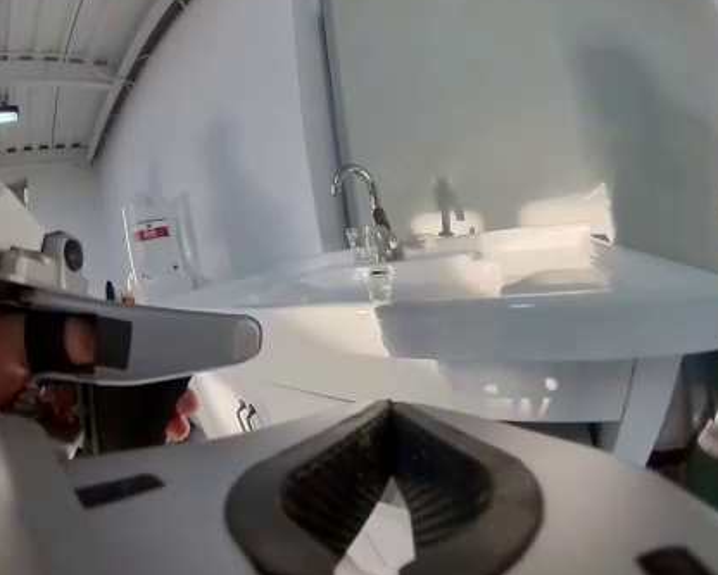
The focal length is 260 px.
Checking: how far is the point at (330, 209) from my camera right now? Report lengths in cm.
84.3 centimetres

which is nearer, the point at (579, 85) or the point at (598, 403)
the point at (598, 403)

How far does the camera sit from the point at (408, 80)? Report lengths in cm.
67.9 centimetres

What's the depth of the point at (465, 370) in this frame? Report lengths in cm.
23.1 centimetres

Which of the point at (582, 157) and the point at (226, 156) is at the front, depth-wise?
the point at (582, 157)

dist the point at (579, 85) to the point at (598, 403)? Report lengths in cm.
81.3 centimetres

